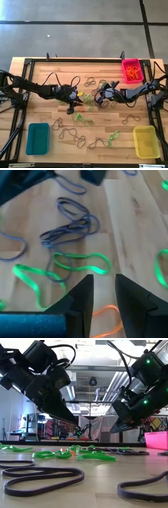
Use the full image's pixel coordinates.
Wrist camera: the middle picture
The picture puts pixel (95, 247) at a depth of 8.4 inches.
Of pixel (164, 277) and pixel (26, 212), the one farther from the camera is pixel (26, 212).
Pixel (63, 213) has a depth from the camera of 9.8 inches.
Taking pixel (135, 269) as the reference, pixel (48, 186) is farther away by 3.6 inches.
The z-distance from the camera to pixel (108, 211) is 10.0 inches.
